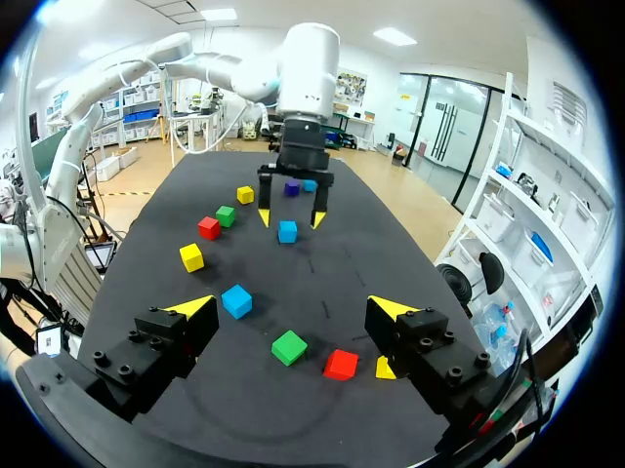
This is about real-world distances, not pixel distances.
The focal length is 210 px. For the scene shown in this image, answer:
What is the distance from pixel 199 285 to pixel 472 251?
5.731ft

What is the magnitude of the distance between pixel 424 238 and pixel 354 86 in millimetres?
3761

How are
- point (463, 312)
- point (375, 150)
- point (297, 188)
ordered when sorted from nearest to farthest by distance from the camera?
point (463, 312)
point (297, 188)
point (375, 150)

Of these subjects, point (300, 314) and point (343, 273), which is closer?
point (300, 314)

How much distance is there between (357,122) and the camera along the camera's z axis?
423.3 cm

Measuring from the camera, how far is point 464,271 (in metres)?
1.130

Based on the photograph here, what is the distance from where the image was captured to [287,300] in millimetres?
294

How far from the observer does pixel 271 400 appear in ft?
0.564

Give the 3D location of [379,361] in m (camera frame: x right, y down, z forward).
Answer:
(0.111, 0.185, 0.221)

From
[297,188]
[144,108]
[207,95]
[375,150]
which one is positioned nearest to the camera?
[297,188]

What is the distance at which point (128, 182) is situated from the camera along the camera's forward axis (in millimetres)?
1872

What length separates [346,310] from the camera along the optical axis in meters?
0.293

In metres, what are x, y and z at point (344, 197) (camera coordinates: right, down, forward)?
(0.136, -0.085, 0.595)

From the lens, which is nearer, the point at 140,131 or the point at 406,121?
the point at 140,131

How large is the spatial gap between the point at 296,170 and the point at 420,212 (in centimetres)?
255.2

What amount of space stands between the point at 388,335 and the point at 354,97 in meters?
4.986

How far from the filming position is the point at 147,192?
176.6cm

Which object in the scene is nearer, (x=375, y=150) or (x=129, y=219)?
(x=129, y=219)

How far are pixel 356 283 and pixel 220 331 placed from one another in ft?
0.773

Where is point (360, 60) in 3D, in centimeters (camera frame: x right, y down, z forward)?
(139.6, -369.3, 333.4)

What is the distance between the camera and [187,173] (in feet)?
1.910

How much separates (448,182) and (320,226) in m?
3.724

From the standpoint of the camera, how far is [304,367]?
0.702ft
